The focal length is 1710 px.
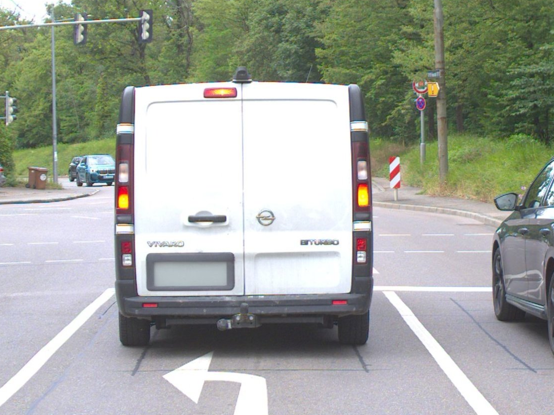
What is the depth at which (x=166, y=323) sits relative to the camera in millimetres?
12227

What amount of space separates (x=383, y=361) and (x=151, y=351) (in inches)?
69.6

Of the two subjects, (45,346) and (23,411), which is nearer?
(23,411)

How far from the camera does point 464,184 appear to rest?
42428mm

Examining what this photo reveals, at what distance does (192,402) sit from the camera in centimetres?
995

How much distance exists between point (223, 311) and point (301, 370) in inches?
27.7

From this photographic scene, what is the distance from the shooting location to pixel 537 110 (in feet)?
154

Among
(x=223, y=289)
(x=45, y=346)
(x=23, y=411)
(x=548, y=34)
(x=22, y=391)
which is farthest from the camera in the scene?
(x=548, y=34)

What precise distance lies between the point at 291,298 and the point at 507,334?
7.89 feet

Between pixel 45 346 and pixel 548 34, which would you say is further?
pixel 548 34

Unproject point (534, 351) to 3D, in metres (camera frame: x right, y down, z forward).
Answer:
(1.88, 1.05, 12.53)

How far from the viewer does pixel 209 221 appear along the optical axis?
38.8 ft

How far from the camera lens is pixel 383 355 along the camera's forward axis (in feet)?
40.3

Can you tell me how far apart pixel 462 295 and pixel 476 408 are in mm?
7346

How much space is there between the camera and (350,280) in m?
12.0

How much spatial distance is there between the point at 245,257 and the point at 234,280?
20 centimetres

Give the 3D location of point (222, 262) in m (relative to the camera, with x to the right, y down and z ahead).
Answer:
(-0.38, 0.38, 11.89)

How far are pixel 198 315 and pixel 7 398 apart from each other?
200 cm

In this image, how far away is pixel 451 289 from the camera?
17.8m

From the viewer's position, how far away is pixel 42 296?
17315 mm

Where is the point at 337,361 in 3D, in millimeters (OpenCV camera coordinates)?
(419, 1062, 11905)

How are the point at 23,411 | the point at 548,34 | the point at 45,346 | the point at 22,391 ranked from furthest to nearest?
1. the point at 548,34
2. the point at 45,346
3. the point at 22,391
4. the point at 23,411
